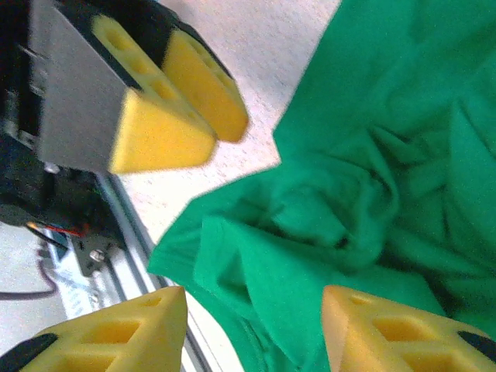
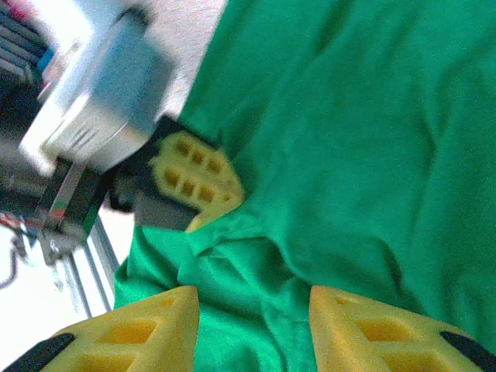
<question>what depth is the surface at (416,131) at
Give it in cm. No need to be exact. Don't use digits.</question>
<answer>eighteen centimetres</answer>
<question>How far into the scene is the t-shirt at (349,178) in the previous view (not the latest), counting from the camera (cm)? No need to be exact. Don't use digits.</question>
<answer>twenty-three centimetres</answer>
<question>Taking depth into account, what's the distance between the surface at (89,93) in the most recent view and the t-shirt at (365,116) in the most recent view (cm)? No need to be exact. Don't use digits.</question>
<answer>sixteen centimetres</answer>
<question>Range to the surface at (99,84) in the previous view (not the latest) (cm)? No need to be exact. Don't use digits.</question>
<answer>ten centimetres</answer>
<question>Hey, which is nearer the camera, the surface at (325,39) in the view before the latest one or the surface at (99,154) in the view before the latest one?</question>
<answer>the surface at (99,154) in the view before the latest one</answer>
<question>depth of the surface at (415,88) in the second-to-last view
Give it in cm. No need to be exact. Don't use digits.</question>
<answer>twenty-four centimetres</answer>
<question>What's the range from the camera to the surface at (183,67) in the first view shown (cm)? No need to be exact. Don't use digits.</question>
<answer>sixteen centimetres</answer>
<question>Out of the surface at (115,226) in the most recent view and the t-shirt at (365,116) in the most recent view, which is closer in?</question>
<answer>the t-shirt at (365,116) in the most recent view</answer>
